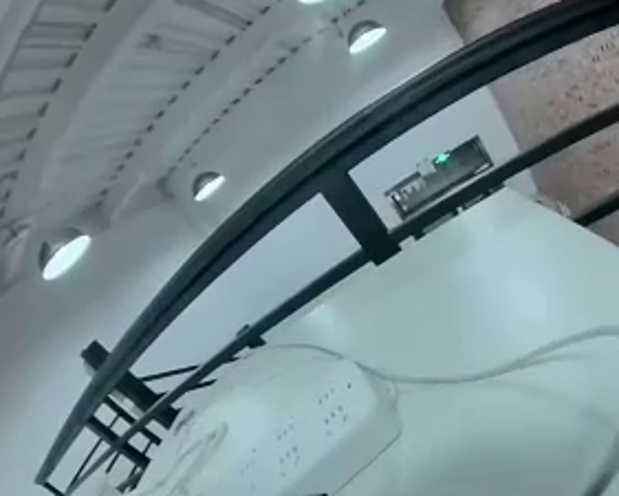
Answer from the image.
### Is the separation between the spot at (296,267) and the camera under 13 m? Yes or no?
Yes.

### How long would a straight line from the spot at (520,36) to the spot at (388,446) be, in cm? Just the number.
66.5

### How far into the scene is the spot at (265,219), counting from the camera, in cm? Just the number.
74.6

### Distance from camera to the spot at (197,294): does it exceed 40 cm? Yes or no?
Yes.

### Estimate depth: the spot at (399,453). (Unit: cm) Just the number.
15.2

